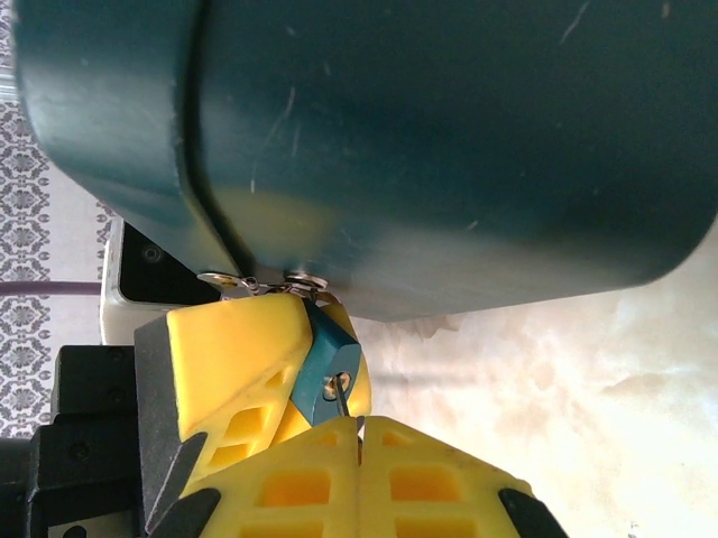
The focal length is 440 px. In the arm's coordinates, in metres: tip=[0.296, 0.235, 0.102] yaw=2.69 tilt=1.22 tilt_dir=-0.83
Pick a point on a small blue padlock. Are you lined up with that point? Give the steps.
Small blue padlock: pixel (324, 356)
Where the gripper would land, going straight down: (652, 383)
Error right in the image ≈ -0.015 m
Error up in the image ≈ 0.014 m
Image right, in the arm's axes = (cos(yaw), sin(yaw)) = (cos(2.69), sin(2.69)) = (-0.900, 0.436)
Image up, in the arm's axes = (-sin(yaw), cos(yaw)) = (-0.436, -0.900)
Move = error right × image right + error up × image up = -0.015 × (-0.900, 0.436) + 0.014 × (-0.436, -0.900) = (0.007, -0.019) m
New position = tip + move = (0.296, 0.235) + (0.007, -0.019) = (0.303, 0.216) m
Distance to move = √(0.007² + (-0.019)²) = 0.02025 m
Lined up (within 0.02 m)? 0.02025 ≥ 0.02, so no
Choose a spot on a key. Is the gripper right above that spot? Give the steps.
Key: pixel (343, 399)
Where the gripper would land, going straight down: (652, 383)
Error right in the image ≈ -0.018 m
Error up in the image ≈ 0.001 m
Image right, in the arm's axes = (cos(yaw), sin(yaw)) = (cos(2.69), sin(2.69)) = (-0.900, 0.436)
Image up, in the arm's axes = (-sin(yaw), cos(yaw)) = (-0.436, -0.900)
Move = error right × image right + error up × image up = -0.018 × (-0.900, 0.436) + 0.001 × (-0.436, -0.900) = (0.016, -0.009) m
New position = tip + move = (0.296, 0.235) + (0.016, -0.009) = (0.312, 0.226) m
Distance to move = √(0.016² + (-0.009)²) = 0.018 m
Lined up (within 0.02 m)? 0.018 < 0.02, so yes
